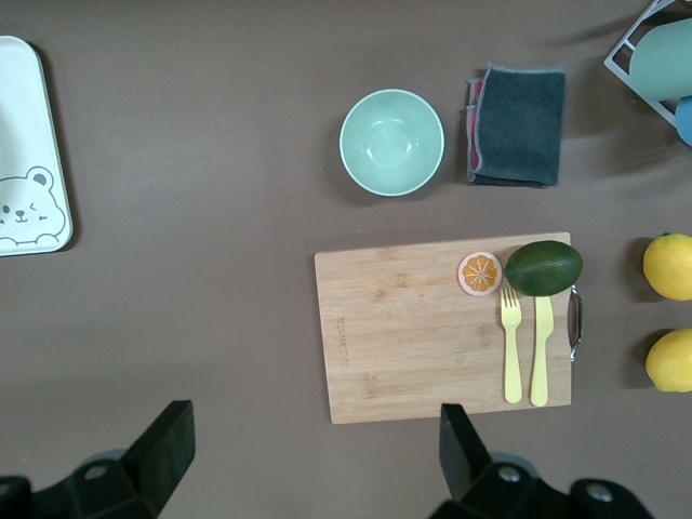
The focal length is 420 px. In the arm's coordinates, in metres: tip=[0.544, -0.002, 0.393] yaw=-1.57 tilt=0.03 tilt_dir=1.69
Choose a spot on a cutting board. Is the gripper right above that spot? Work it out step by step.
Cutting board: at (417, 342)
Spot straight below the gripper: (345, 271)
Error right in the image ≈ 0.095 m
Error up in the image ≈ -0.095 m
Image right, in the arm's axes = (cos(yaw), sin(yaw)) = (cos(-1.57), sin(-1.57)) = (0.001, -1.000)
Image up, in the arm's axes = (-sin(yaw), cos(yaw)) = (1.000, 0.001)
Move = error right · image right + error up · image up = 0.095 · (0.001, -1.000) + (-0.095) · (1.000, 0.001) = (-0.095, -0.095) m
Goal = tip + move = (0.544, -0.002) + (-0.095, -0.095) = (0.449, -0.097) m
Length of the move = √((-0.095)² + (-0.095)²) = 0.134 m
Lined up (within 0.02 m)? 0.134 ≥ 0.02, so no
